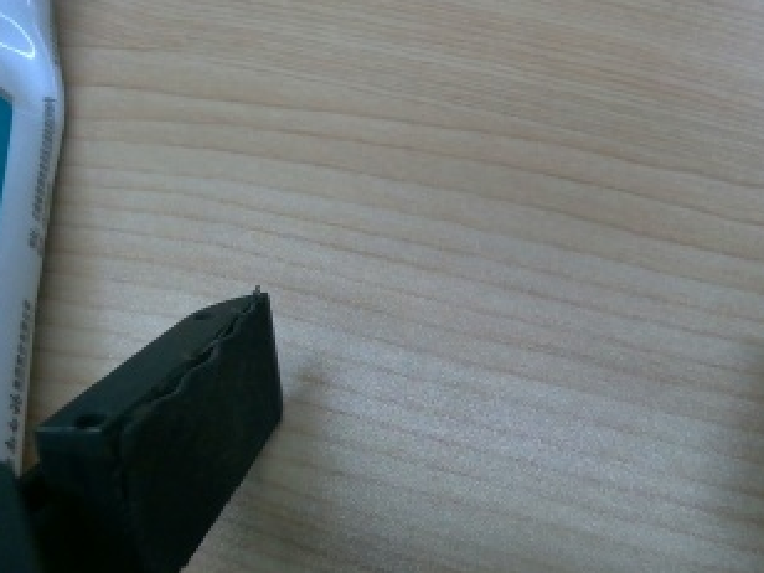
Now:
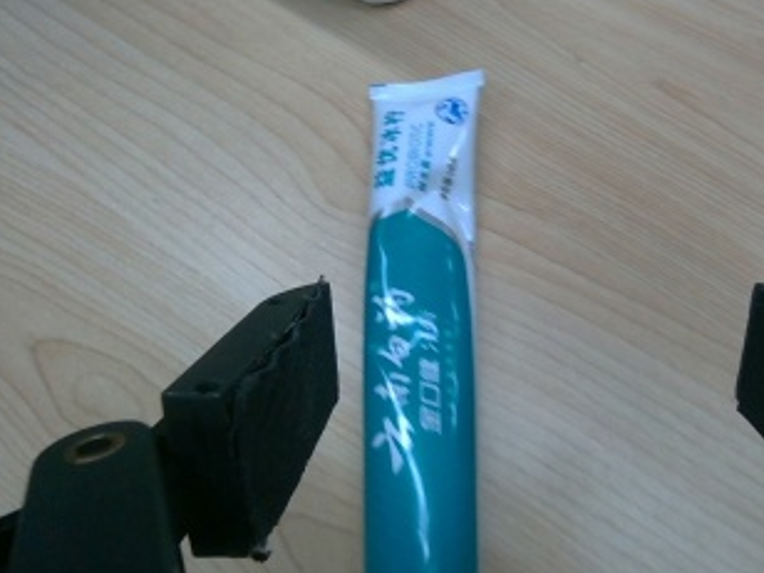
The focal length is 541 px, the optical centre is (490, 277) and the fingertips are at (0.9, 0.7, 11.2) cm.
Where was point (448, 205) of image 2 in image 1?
out of view
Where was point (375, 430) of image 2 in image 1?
out of view
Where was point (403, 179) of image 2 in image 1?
out of view
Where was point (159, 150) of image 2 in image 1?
out of view
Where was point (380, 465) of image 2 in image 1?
out of view
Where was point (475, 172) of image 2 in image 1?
[52, 14]
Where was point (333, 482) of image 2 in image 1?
out of view
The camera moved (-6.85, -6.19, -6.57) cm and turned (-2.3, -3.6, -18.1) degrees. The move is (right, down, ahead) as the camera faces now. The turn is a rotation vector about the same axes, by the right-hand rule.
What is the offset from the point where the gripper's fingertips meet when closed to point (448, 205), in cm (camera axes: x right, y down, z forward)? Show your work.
Match in image 1: out of view, so can't triangulate
Depth ≈ 18.8 cm
Right of the camera = (x − centre x) × depth ÷ focal length = (448 − 490) × 18.8 ÷ 541 = -1.5 cm
Down from the camera = (y − centre y) × depth ÷ focal length = (205 − 277) × 18.8 ÷ 541 = -2.5 cm
Offset = (right, down, depth) − fingertips = (-1.5, -2.5, 18.8) − (0.9, 0.7, 11.2) = (-2.4, -3.2, 7.6) cm
Would the fingertips close on that exact spot? no
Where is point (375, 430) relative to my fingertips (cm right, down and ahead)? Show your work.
Match in image 1: out of view, so can't triangulate
Depth ≈ 14.7 cm
Right of the camera = (x − centre x) × depth ÷ focal length = (375 − 490) × 14.7 ÷ 541 = -3.1 cm
Down from the camera = (y − centre y) × depth ÷ focal length = (430 − 277) × 14.7 ÷ 541 = 4.2 cm
Offset = (right, down, depth) − fingertips = (-3.1, 4.2, 14.7) − (0.9, 0.7, 11.2) = (-4.0, 3.5, 3.5) cm
Would the fingertips close on that exact spot? no
